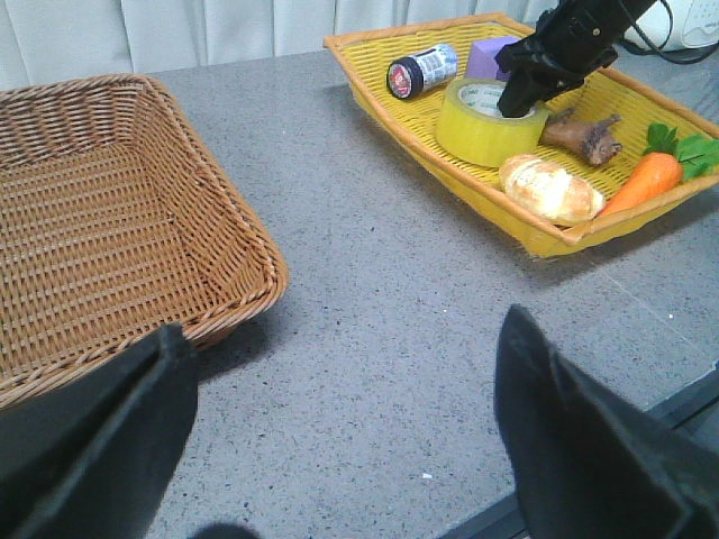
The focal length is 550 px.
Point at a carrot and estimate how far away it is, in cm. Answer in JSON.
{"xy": [644, 183], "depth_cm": 50.7}
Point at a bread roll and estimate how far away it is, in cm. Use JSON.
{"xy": [551, 188], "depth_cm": 47.1}
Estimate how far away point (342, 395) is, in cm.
36.4
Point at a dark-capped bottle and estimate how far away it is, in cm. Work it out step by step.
Location: (421, 70)
Edges: (387, 86), (457, 55)
Apparent span = √((457 − 387)² + (86 − 55)²) = 77 px
Actual span ≈ 9.4 cm
Depth = focal length × actual span ÷ apparent span = 550 × 9.4 ÷ 77 = 67.1 cm
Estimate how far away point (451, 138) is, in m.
0.579
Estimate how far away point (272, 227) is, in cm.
48.9
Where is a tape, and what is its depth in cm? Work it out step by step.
Location: (476, 126)
Edges: (442, 106), (538, 142)
Apparent span = √((538 − 442)² + (142 − 106)²) = 103 px
Actual span ≈ 10.5 cm
Depth = focal length × actual span ÷ apparent span = 550 × 10.5 ÷ 103 = 56.1 cm
